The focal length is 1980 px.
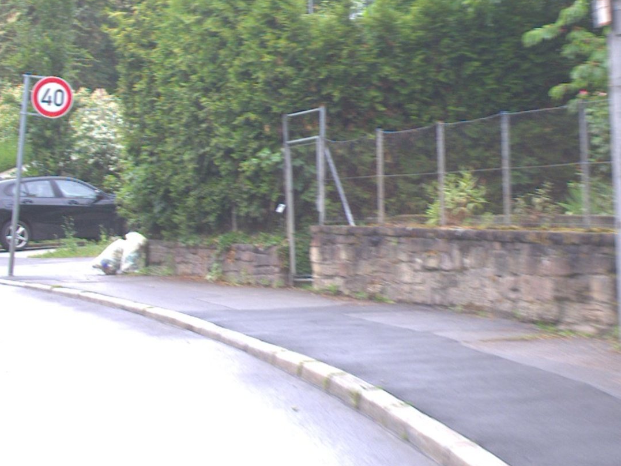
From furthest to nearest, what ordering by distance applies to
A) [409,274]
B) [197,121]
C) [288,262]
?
[197,121]
[288,262]
[409,274]

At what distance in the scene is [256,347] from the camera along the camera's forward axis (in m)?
16.4

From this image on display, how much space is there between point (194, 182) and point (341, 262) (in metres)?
5.56

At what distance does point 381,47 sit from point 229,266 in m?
3.75

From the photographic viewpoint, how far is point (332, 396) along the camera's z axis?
13.2 metres

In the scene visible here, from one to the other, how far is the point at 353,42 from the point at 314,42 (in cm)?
49

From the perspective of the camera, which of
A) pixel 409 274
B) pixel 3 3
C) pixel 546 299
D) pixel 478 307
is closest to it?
pixel 546 299

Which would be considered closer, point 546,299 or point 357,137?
point 546,299

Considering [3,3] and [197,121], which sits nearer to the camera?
[197,121]

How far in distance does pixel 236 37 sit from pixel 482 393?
1519 centimetres

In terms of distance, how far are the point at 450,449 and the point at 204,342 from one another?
7.33 m

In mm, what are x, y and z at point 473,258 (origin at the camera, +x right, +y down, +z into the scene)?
(1530, 241, 18559)

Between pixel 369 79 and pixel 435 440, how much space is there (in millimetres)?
14796

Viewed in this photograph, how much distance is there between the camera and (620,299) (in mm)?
15132

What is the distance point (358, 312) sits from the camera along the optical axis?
18987 mm

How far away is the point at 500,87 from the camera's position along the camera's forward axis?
25448 millimetres

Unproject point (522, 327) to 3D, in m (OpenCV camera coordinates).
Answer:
(1.81, 0.80, 16.93)

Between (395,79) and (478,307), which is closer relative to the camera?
(478,307)

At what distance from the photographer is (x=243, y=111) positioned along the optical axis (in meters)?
25.6

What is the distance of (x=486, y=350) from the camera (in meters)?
14.9

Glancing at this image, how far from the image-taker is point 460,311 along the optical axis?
19.2 metres

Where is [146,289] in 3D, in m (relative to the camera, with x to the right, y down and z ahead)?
(-1.99, 0.68, 23.92)

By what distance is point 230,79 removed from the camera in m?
26.1
